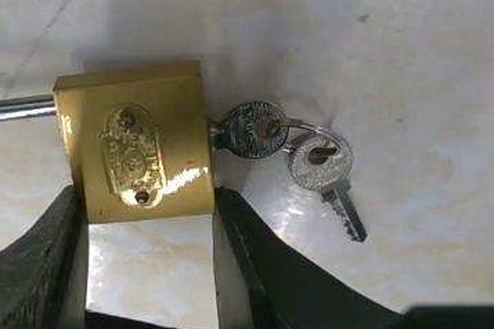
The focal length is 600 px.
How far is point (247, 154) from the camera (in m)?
0.136
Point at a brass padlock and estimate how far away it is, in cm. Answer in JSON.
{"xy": [133, 112], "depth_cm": 12.5}
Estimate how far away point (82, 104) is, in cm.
12.5
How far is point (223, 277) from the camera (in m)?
0.134
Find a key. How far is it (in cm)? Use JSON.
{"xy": [247, 136], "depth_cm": 13.4}
